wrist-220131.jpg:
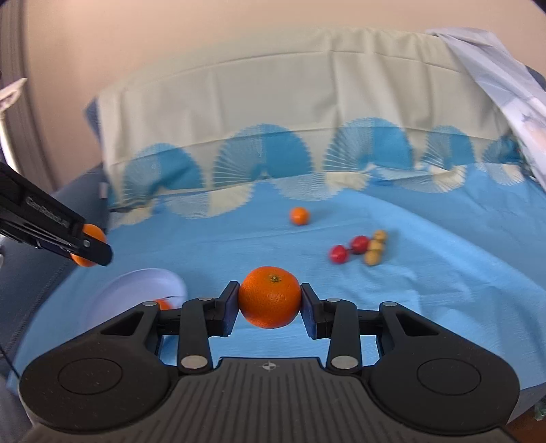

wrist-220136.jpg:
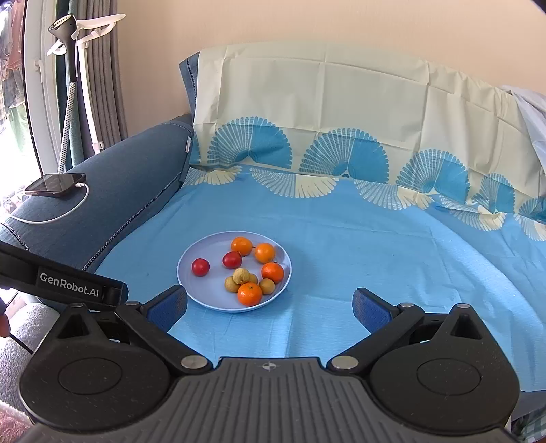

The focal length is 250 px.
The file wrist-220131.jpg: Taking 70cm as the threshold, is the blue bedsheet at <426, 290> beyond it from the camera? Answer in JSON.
{"value": false}
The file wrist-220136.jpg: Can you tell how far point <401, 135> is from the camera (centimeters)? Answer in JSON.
{"value_cm": 64.5}
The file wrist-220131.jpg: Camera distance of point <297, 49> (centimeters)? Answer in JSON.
{"value_cm": 54.3}
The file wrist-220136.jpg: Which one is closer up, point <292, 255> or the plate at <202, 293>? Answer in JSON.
{"value": "plate at <202, 293>"}
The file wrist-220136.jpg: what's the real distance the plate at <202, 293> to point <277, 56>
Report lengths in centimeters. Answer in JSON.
{"value_cm": 65.7}
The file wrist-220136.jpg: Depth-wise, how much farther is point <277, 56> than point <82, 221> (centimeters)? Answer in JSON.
{"value_cm": 25.0}
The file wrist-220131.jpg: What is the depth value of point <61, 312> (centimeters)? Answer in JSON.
{"value_cm": 35.6}
